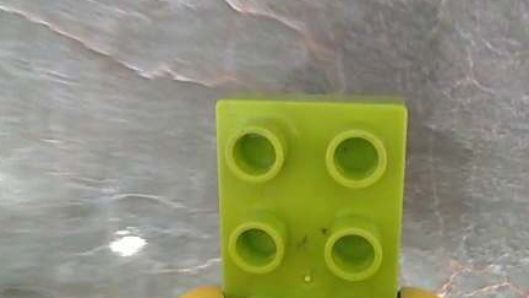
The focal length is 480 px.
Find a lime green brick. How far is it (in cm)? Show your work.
Position in the image: (310, 166)
Edge pixels: (223, 262), (397, 266)
Span in the image = √((397 − 223)² + (266 − 262)²) = 174 px
True span ≈ 2.9 cm
Depth = focal length × true span / span in the image = 480 × 2.9 / 174 = 8.0 cm
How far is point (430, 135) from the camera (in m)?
0.112
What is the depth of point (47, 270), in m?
0.129
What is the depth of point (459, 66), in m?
0.109
